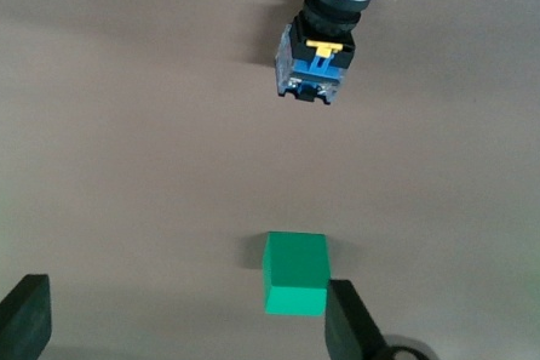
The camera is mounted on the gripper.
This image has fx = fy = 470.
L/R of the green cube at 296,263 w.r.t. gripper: right
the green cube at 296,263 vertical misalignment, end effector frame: down by 0.067 meters
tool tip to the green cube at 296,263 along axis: 0.209 meters
